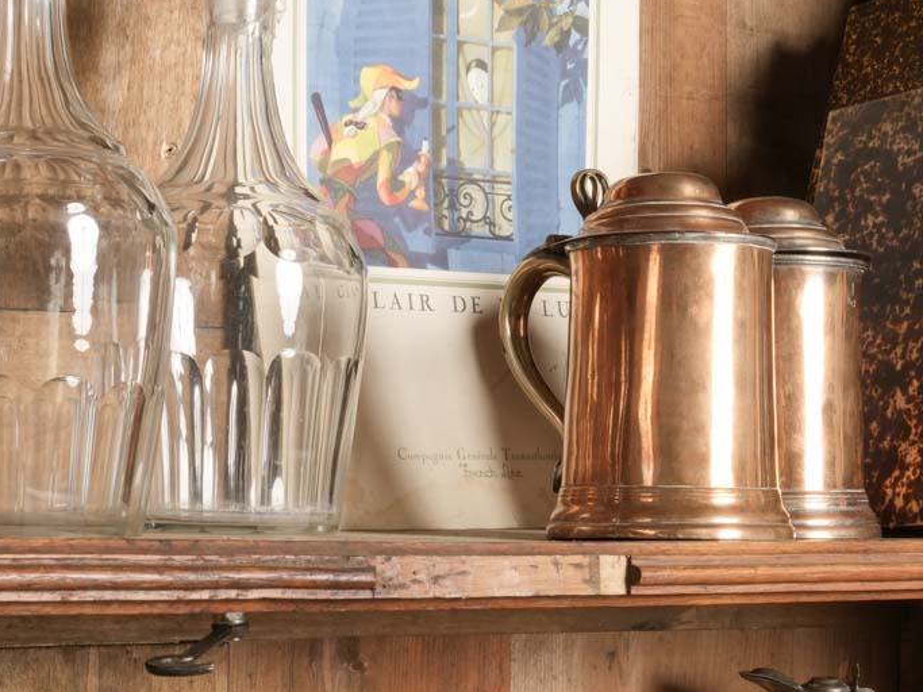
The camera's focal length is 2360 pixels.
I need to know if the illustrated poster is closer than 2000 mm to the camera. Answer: Yes
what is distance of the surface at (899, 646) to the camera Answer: Maybe 1306 mm.
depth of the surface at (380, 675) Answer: 1149 mm, roughly.
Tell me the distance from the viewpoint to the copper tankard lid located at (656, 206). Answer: Roughly 1017 mm.
